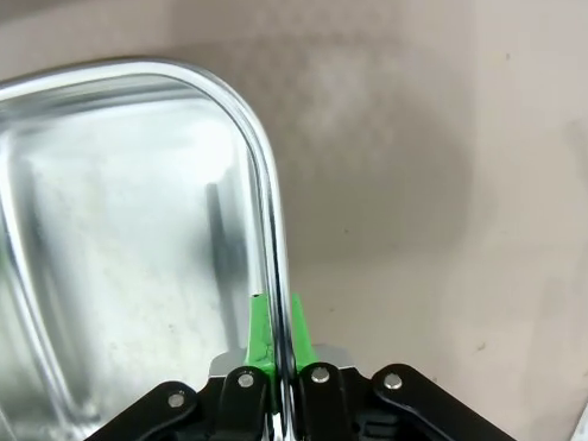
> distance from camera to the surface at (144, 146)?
15.0 cm
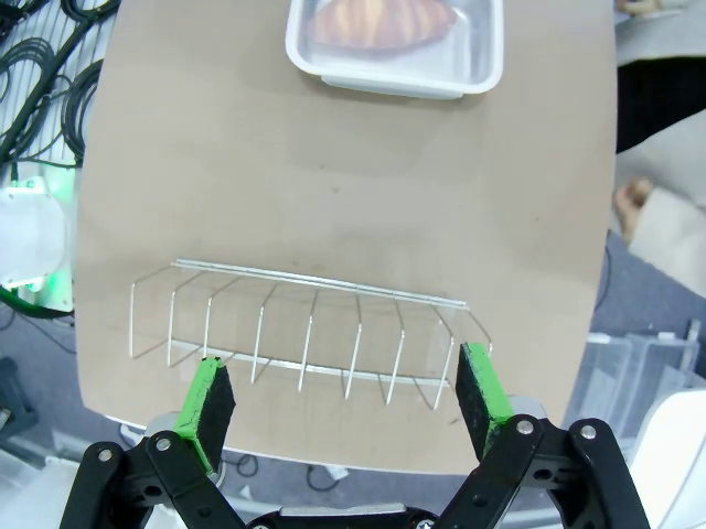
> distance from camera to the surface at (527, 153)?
38.0 cm
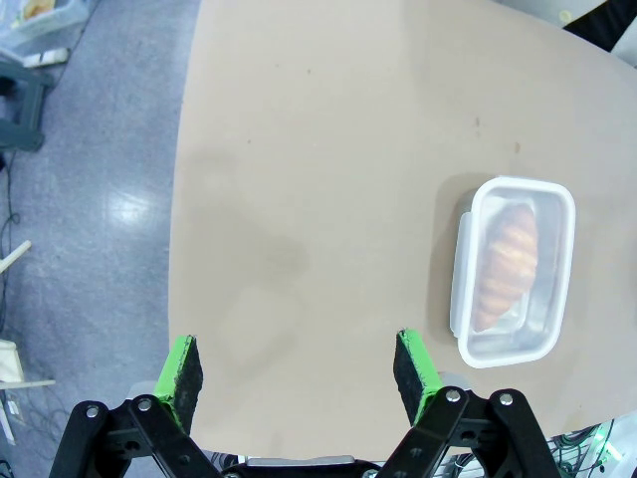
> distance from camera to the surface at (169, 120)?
117.2 cm
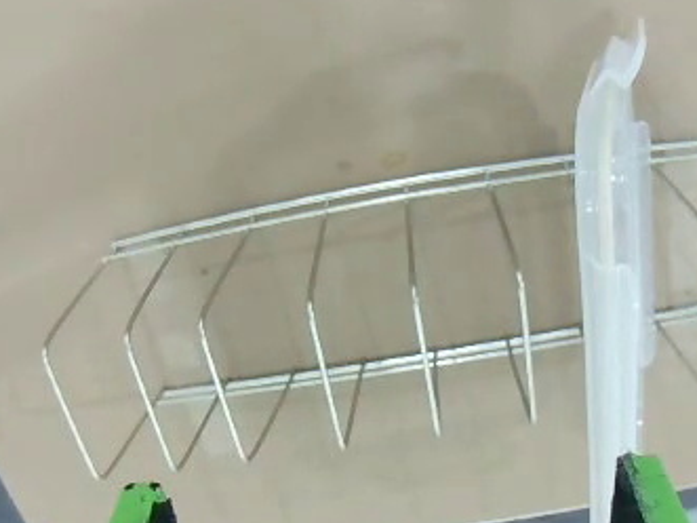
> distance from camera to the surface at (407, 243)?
36.6 cm
